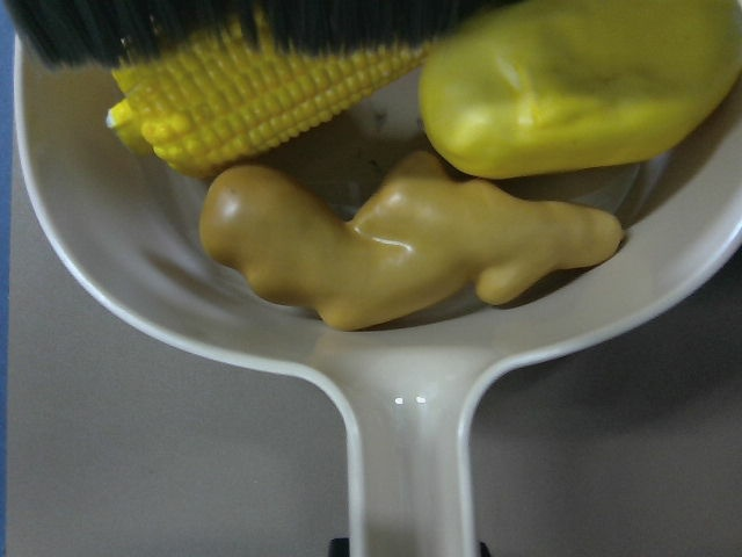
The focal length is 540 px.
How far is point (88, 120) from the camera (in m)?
0.178
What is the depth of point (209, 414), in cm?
20.7
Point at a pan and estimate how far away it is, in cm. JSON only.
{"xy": [406, 406], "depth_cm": 15.4}
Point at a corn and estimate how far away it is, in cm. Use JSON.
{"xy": [255, 99], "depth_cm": 15.9}
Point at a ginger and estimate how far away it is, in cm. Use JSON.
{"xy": [394, 243], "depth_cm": 16.9}
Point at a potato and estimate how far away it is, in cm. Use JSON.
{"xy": [580, 86], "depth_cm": 14.3}
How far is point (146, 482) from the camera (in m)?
0.209
